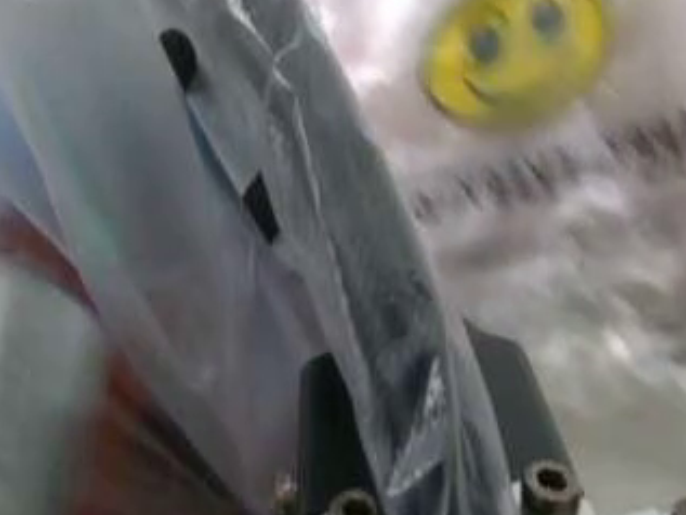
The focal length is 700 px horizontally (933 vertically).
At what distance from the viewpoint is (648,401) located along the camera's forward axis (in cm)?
37.4

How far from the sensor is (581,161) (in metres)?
0.39

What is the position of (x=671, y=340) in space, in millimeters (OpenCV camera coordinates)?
(169, 33, 366)

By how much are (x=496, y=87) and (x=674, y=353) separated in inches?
5.65

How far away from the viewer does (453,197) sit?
0.42 metres

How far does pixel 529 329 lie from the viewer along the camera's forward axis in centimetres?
40.9

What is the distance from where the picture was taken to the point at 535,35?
39.4 centimetres

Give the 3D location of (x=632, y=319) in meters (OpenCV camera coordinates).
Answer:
(0.154, 0.025, 0.378)

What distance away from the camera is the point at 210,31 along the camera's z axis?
0.11 metres

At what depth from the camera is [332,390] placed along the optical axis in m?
0.11

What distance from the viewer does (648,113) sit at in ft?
1.17

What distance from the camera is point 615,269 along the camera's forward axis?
1.252 ft

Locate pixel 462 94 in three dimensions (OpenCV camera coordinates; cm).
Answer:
(6.8, -7.0, 41.6)
